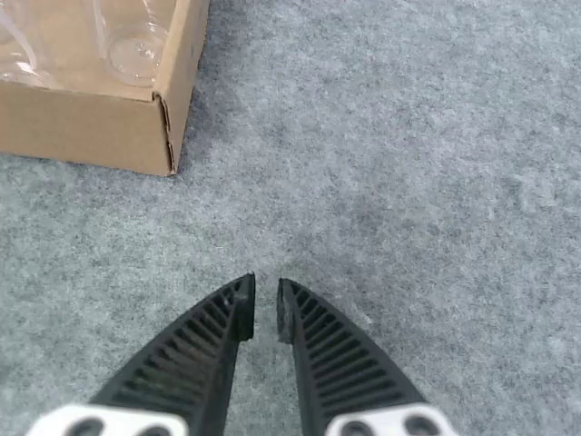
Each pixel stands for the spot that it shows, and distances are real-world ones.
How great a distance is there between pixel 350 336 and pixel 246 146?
0.381 ft

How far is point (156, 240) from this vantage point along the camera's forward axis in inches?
6.80

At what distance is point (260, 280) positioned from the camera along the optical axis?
0.570 ft

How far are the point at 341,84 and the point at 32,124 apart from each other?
144 millimetres

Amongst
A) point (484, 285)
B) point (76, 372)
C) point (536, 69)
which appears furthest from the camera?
point (536, 69)

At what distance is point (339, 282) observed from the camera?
0.18 metres

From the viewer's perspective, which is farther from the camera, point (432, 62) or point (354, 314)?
point (432, 62)

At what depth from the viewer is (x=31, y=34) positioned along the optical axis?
7.16 inches

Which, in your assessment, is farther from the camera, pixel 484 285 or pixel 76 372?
pixel 484 285

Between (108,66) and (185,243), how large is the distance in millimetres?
88

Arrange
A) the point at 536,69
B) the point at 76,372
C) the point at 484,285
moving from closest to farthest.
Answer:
the point at 76,372
the point at 484,285
the point at 536,69

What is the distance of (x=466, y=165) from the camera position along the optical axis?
215 millimetres

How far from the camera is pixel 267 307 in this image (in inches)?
6.68

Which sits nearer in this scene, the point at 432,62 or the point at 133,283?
the point at 133,283

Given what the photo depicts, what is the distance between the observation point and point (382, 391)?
90 mm

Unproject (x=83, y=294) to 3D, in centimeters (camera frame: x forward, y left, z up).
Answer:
(16.0, 8.4, -2.9)

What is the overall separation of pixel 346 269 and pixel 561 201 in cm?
12.8

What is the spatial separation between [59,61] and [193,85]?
0.191 feet

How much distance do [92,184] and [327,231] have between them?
0.342 feet

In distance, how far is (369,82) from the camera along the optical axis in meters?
0.22

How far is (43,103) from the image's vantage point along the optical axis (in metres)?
0.14

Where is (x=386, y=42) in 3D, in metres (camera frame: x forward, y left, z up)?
(0.236, -0.050, 0.101)

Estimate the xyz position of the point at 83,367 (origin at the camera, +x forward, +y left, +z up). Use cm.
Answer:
(15.0, 7.9, -5.4)
